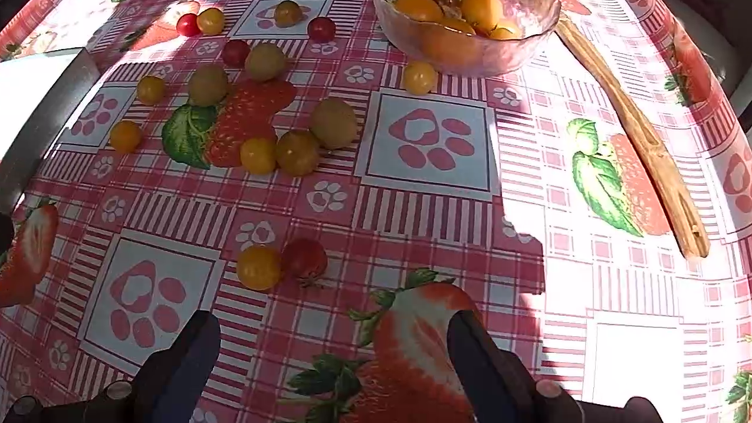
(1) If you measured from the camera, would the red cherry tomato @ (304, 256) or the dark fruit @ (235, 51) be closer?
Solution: The red cherry tomato.
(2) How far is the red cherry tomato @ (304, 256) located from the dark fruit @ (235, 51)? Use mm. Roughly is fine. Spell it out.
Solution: One hundred sixty millimetres.
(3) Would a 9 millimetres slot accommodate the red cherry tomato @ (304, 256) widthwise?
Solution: No.
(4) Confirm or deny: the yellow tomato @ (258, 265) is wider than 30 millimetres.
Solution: No.
